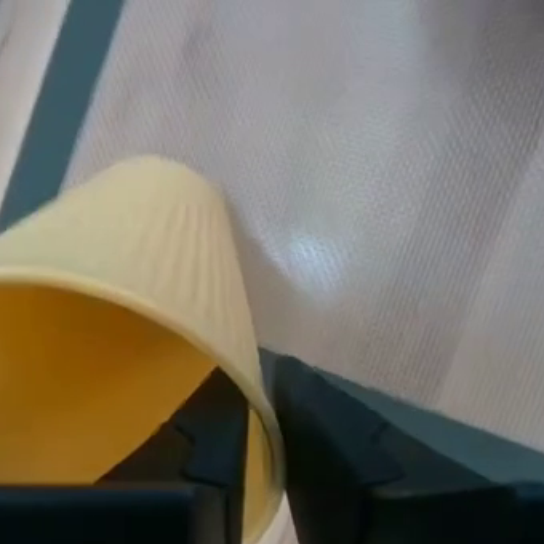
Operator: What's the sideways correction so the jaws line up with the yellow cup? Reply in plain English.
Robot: Just about 6.4cm left.
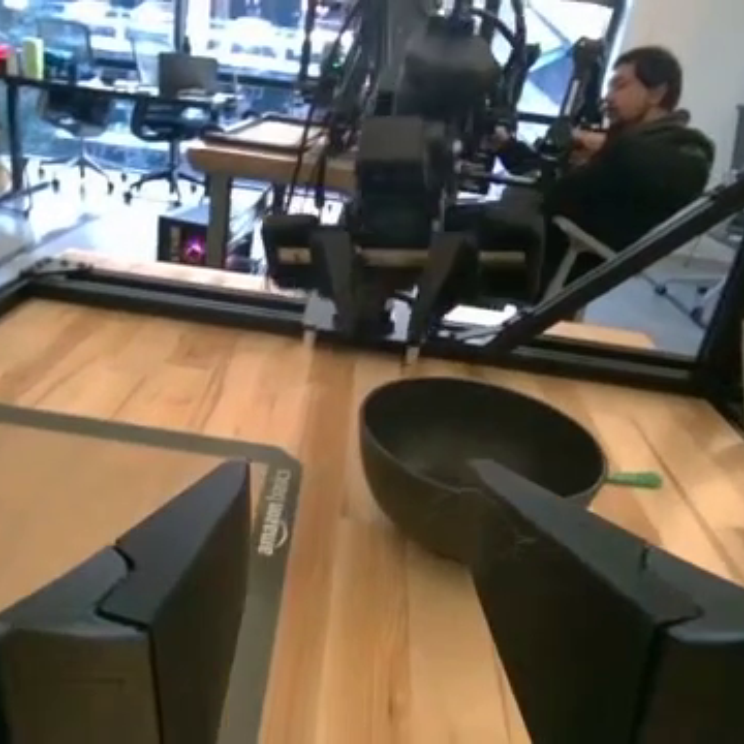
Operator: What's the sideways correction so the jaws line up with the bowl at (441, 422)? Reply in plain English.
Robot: Just about 8.8cm right.
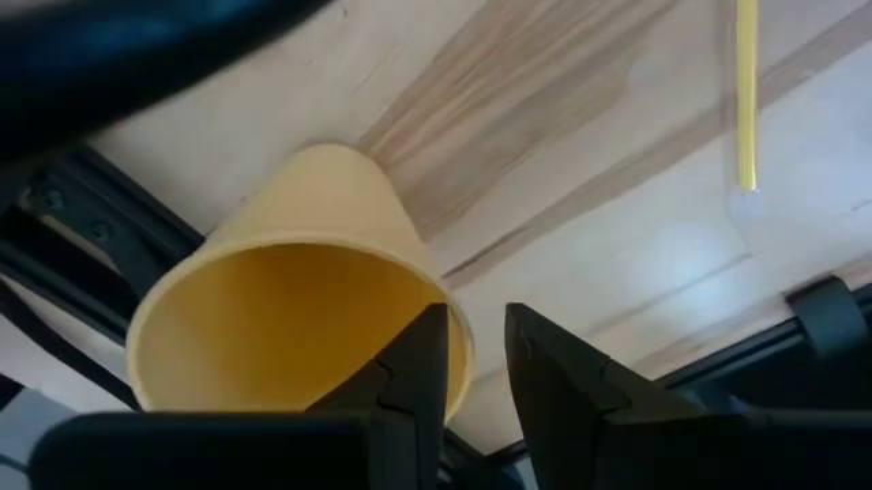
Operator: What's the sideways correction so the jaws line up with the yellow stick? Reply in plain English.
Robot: Just about 12.3cm right.
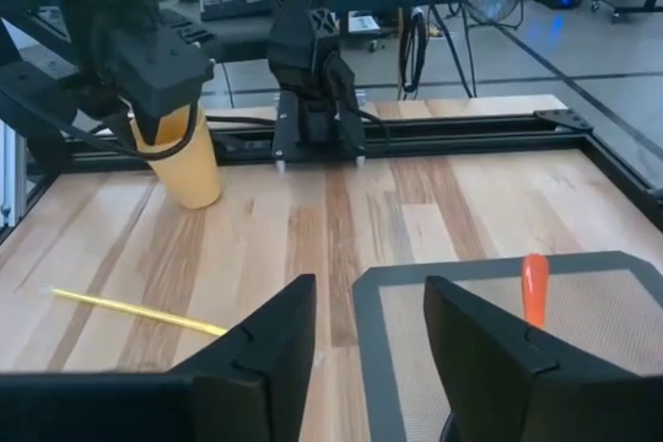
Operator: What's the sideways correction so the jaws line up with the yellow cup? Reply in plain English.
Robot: Just about 16.5cm left.
